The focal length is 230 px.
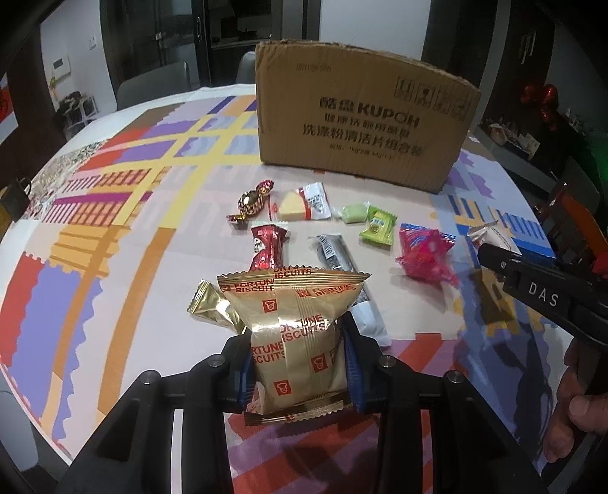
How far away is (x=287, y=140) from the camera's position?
23.8 centimetres

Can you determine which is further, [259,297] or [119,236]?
[119,236]

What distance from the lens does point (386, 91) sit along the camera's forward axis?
16.8cm

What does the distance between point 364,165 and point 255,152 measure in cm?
14.7

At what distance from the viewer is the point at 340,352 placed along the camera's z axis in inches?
3.70

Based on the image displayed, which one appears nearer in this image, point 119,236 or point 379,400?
point 379,400

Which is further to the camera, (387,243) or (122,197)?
(122,197)

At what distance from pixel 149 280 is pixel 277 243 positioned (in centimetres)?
12.3

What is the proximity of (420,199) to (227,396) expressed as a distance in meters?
0.277

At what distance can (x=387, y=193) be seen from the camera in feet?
0.825

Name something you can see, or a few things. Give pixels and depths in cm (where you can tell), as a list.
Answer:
- small gold wrapper (209, 306): 16.7 cm
- clear wrapper (336, 258)
- patterned tabletop (114, 243): 20.2 cm
- cardboard box (361, 129): 21.0 cm
- green packet (378, 227): 20.5 cm
- pink packet (428, 257): 16.6 cm

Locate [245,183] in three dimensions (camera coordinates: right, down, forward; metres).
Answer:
(-0.064, -0.086, 0.254)

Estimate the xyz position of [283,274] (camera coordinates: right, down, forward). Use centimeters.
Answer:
(-0.8, 0.8, 10.7)

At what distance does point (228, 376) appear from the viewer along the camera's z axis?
2.84 inches

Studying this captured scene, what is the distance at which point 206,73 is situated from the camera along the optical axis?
1116 mm

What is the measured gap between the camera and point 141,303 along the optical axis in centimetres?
16.7

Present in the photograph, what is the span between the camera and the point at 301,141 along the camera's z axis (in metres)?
0.236

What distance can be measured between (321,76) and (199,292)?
0.220 meters
